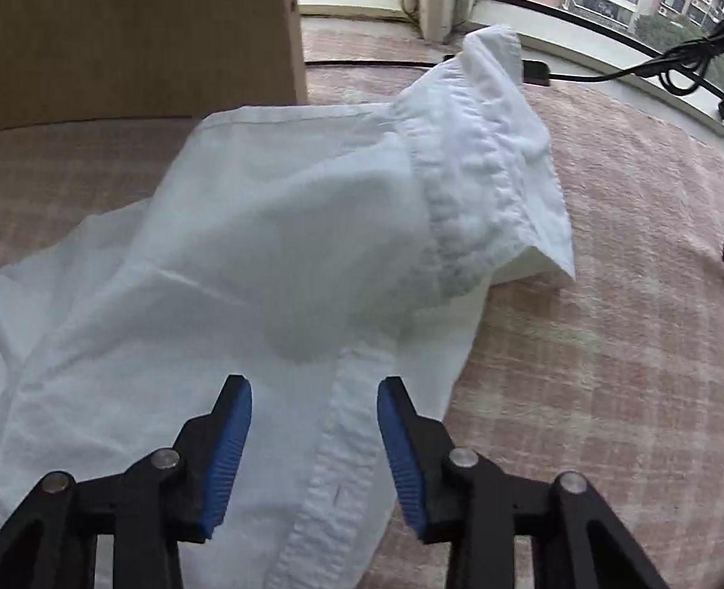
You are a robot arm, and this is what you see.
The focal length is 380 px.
In this photo, of the point at x=561, y=53 and the point at x=280, y=20, the one closer to the camera is the point at x=280, y=20.
In this photo, of the point at x=530, y=184 and the point at x=361, y=22, the one closer to the camera is the point at x=530, y=184.
In this photo, of the point at x=620, y=165 and the point at x=207, y=231, the one closer to the camera is the point at x=207, y=231.
The camera's distance to the point at x=282, y=437 comes out to 150 mm.
Between the point at x=282, y=437 and the point at x=280, y=20, the distance is 198 mm.
The 3D distance between the point at x=207, y=231 and the point at x=530, y=184 comes to 135 mm.
The distance of the point at x=361, y=22 from the point at x=620, y=165 is about 225 mm.
